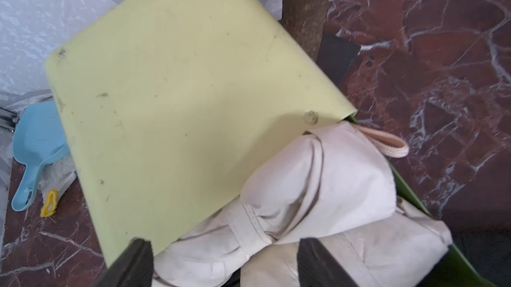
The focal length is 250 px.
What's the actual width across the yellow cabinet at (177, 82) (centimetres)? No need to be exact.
18 cm.
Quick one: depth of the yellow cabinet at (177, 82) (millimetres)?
186 mm.
